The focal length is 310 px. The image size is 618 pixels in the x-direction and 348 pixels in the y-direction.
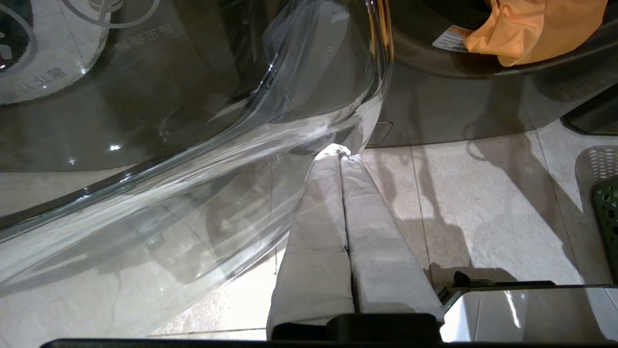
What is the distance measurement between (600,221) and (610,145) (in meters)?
0.215

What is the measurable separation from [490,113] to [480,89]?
124mm

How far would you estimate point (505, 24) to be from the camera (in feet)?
1.313

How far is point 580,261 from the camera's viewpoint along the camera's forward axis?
68.2cm

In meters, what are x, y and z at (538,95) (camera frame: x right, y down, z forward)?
(0.435, -0.155, 0.577)

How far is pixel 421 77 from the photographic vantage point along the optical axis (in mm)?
476

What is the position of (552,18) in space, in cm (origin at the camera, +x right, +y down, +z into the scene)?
(31.6, -20.6, 39.4)

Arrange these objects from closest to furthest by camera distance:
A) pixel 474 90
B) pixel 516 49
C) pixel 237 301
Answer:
pixel 516 49 → pixel 474 90 → pixel 237 301

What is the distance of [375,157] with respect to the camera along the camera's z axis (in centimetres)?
75.3

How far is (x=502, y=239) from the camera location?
69.7cm

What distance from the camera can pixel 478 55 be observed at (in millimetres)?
474

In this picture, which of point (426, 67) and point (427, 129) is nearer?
point (426, 67)

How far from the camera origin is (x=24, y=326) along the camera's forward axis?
629 millimetres

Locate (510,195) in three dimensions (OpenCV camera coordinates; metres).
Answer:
(0.482, 0.039, 0.730)

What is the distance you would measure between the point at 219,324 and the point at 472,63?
2.168ft

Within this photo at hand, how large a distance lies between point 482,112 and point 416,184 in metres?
0.209

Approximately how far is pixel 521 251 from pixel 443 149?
0.939ft

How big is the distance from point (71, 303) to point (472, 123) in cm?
92.3

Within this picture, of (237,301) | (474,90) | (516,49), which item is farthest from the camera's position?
(237,301)

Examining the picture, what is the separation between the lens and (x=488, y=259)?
68.3cm

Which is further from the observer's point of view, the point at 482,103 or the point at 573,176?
the point at 573,176

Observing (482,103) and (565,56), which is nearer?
(565,56)

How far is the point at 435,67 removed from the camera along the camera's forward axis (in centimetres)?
46.6
